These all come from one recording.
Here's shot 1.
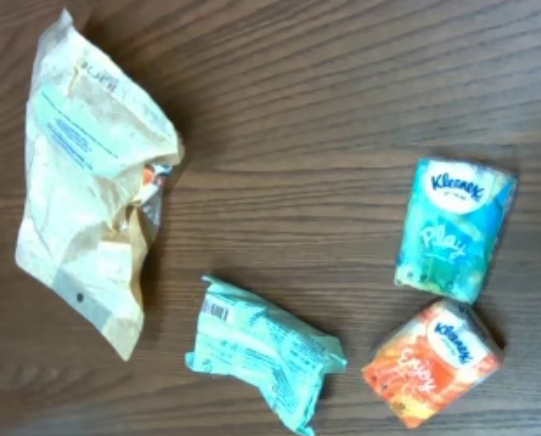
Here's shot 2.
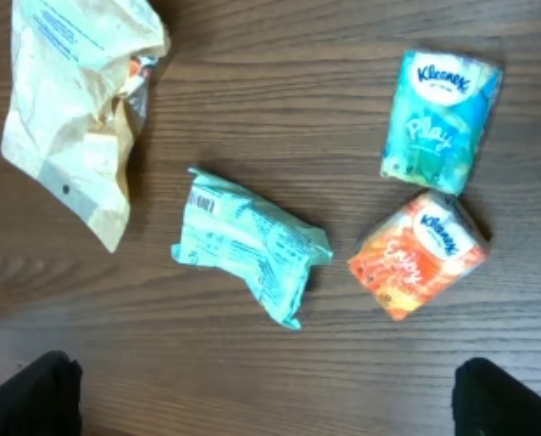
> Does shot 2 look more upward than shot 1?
no
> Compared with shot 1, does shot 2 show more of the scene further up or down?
down
